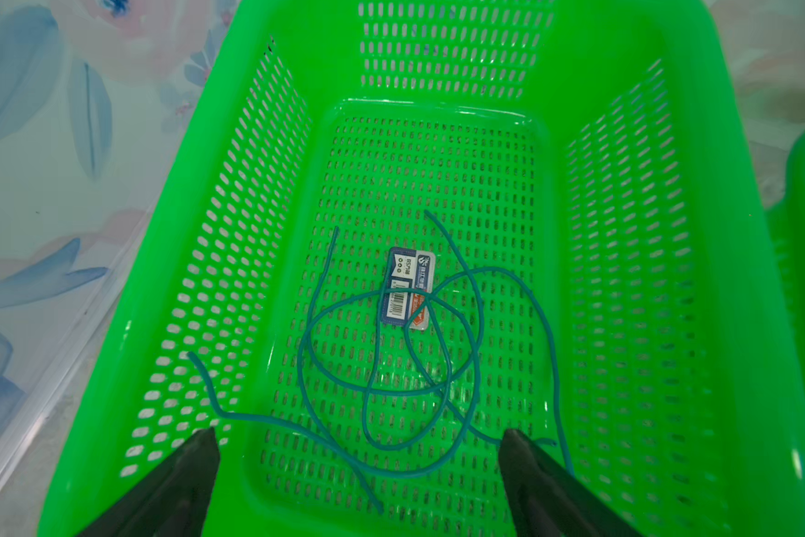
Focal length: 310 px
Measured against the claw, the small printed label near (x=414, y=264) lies right.
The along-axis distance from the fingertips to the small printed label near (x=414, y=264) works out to 5.7 in.
